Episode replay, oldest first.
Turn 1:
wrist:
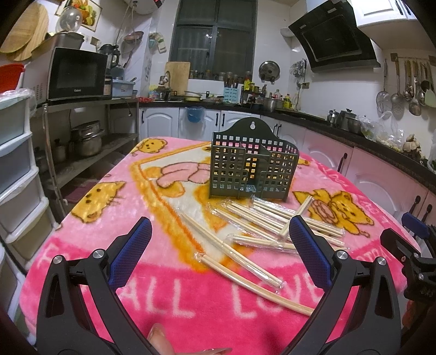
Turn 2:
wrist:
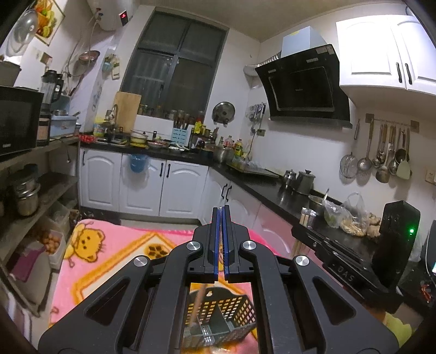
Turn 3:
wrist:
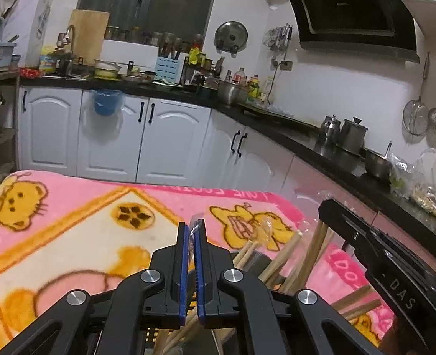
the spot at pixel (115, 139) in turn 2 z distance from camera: 148.6 centimeters
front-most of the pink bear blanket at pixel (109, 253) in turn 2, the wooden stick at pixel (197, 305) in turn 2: the wooden stick
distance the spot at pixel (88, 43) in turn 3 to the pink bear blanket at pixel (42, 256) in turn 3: 175.8 centimeters
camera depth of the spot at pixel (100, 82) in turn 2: 130.8 centimeters
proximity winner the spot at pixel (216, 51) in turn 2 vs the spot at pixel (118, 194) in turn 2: the spot at pixel (118, 194) in turn 2
